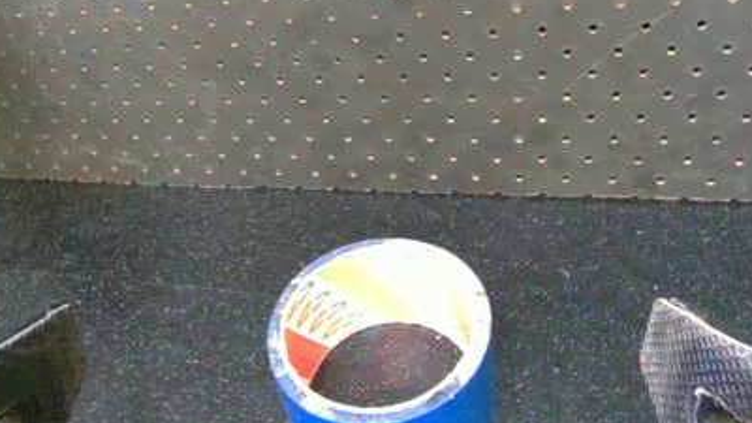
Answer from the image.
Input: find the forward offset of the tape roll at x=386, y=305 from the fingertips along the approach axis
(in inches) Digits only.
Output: 5.5
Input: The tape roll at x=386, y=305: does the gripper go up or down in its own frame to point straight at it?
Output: down
